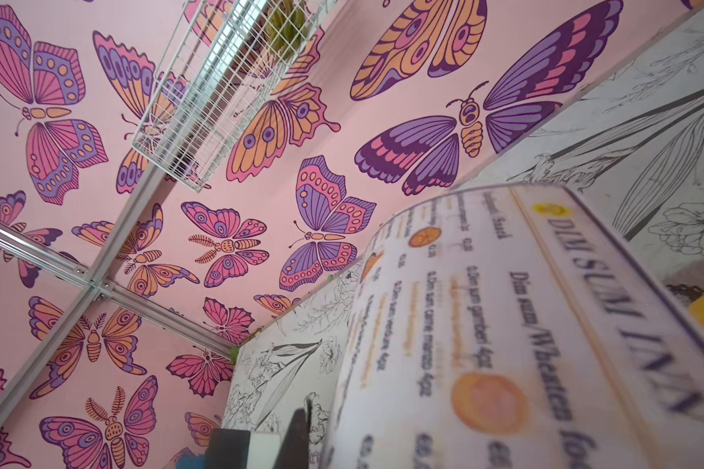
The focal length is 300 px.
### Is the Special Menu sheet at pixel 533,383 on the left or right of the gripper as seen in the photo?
right

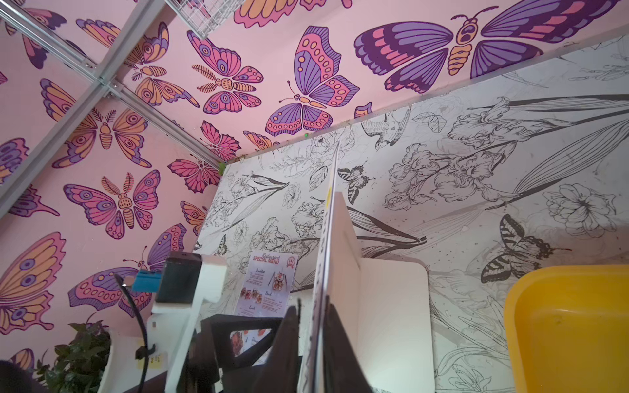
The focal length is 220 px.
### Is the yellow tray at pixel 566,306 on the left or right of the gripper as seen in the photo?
right

